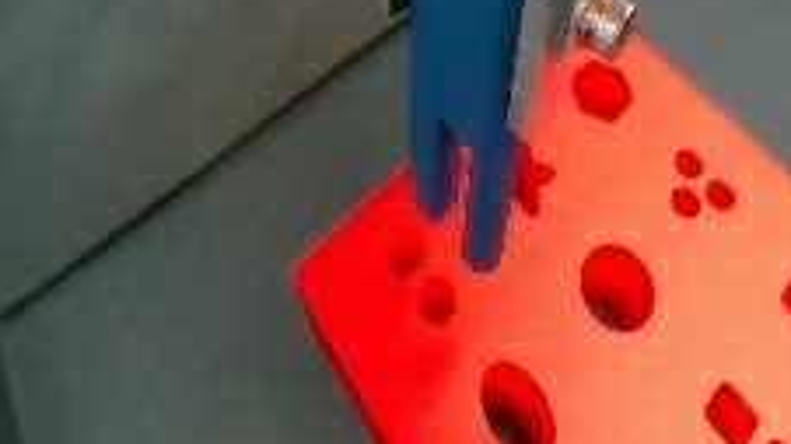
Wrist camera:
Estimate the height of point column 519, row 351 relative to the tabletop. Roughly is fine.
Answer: It's 49 mm up.
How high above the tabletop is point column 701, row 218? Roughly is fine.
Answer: Its height is 49 mm.
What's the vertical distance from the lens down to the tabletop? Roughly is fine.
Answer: It's 289 mm up.
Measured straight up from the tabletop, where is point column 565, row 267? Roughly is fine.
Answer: It's 49 mm up.
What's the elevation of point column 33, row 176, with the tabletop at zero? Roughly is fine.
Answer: It's 38 mm up.
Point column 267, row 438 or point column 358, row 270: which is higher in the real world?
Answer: It's point column 358, row 270.
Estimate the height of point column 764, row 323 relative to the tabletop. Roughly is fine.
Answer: It's 48 mm up.
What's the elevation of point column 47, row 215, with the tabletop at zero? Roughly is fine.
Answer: Its height is 25 mm.
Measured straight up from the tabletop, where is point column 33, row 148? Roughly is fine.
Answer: Its height is 46 mm.
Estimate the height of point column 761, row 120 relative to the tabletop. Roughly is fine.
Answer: Its height is 0 mm.
